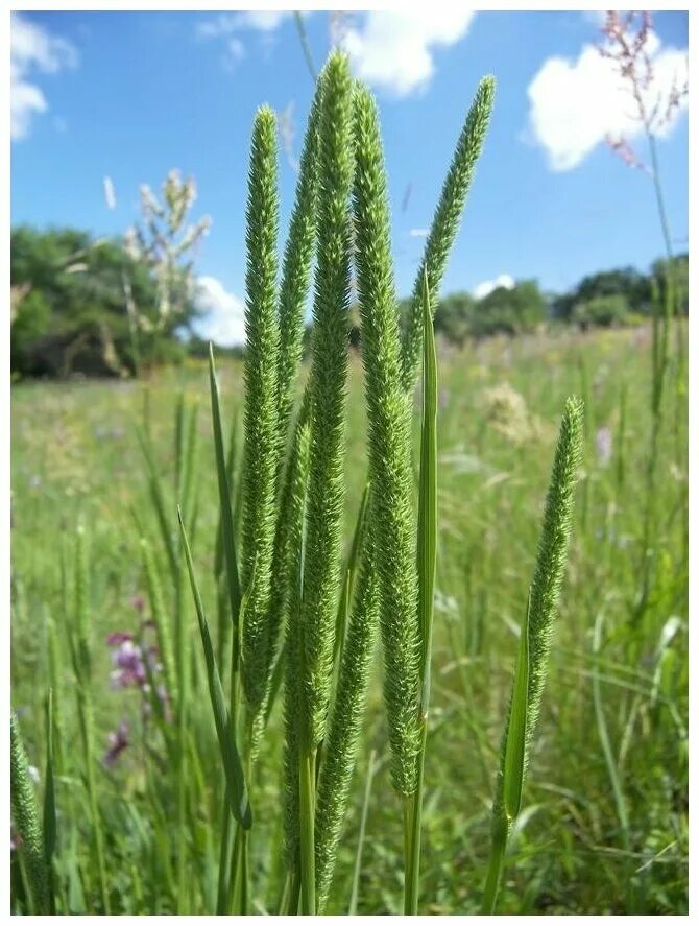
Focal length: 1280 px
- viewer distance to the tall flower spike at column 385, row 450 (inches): 9
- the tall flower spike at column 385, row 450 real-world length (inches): 5
